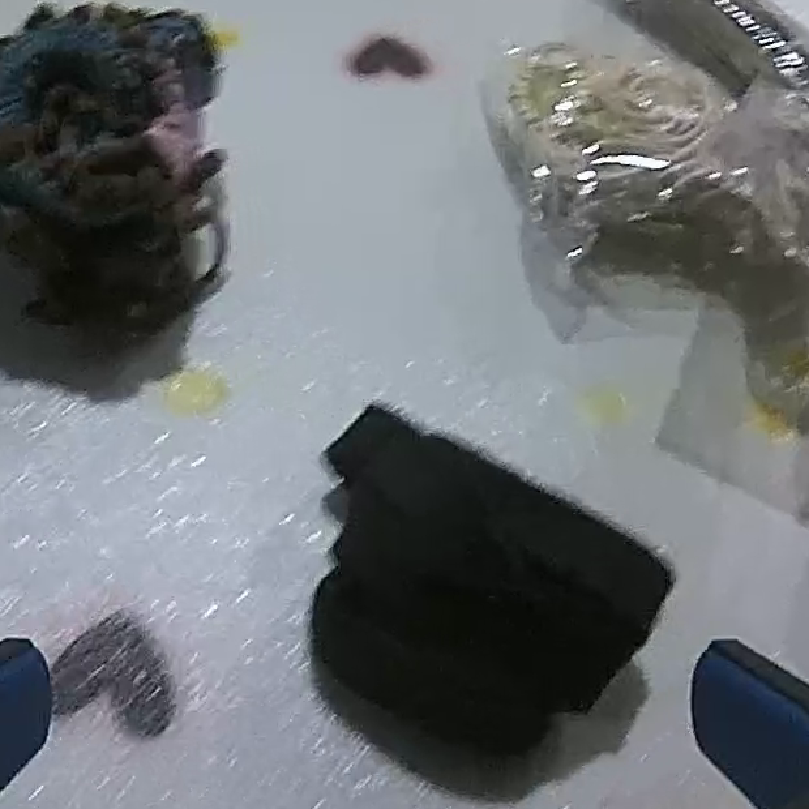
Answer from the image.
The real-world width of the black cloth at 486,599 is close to 2.6 in.
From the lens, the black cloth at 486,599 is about 7.5 in away.
